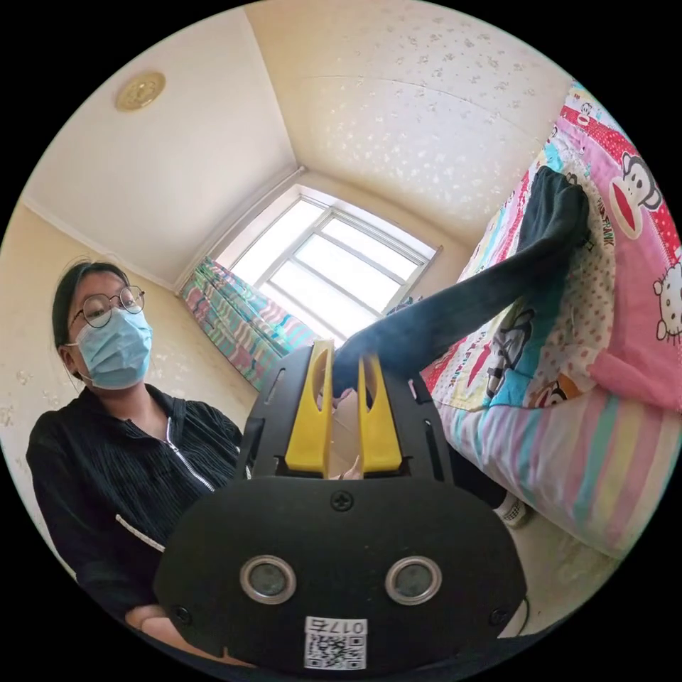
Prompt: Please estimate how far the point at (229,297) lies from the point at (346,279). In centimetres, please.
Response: 129

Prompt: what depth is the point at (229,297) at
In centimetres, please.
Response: 190

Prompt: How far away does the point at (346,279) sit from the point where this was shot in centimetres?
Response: 213

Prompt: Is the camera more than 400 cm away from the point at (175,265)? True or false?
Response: False.

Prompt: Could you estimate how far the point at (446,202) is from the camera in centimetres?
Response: 149

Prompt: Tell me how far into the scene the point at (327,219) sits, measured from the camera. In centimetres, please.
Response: 221

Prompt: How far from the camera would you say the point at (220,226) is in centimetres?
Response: 193

